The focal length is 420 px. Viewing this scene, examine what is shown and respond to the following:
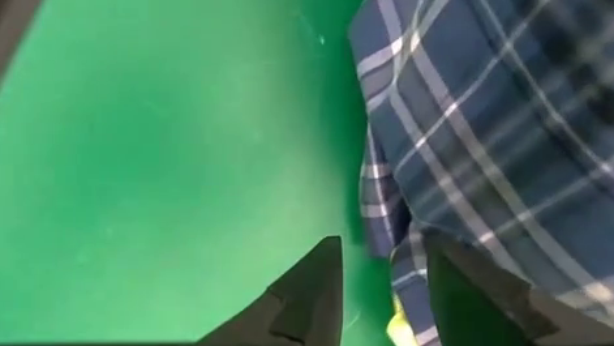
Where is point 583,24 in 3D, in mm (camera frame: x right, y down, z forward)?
(64, -34, 93)

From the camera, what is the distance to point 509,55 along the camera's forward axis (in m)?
0.112

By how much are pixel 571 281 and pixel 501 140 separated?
0.145ft

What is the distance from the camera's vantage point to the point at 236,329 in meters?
0.062

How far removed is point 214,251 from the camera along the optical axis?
0.187 m

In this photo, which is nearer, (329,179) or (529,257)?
(529,257)

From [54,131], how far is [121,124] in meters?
0.022

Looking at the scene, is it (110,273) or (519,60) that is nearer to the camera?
(519,60)

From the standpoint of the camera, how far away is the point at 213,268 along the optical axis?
188 millimetres

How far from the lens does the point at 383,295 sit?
21.7cm

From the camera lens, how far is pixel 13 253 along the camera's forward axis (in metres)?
0.164

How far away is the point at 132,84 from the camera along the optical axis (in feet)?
0.553

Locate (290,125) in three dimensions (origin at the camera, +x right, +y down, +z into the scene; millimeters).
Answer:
(-7, -20, 190)

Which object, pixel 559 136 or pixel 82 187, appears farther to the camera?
pixel 82 187

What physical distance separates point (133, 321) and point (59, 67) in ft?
0.336

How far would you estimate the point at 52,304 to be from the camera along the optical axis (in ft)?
0.559

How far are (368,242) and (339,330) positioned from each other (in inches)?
4.28

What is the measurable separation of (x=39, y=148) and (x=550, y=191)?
17.1 centimetres

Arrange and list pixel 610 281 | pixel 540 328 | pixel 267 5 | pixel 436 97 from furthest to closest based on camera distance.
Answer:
pixel 267 5, pixel 436 97, pixel 610 281, pixel 540 328

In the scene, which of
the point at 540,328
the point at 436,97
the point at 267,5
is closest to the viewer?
the point at 540,328

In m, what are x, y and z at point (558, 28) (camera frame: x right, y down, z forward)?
(0.061, -0.035, 0.098)

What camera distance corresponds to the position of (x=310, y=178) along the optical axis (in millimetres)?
196
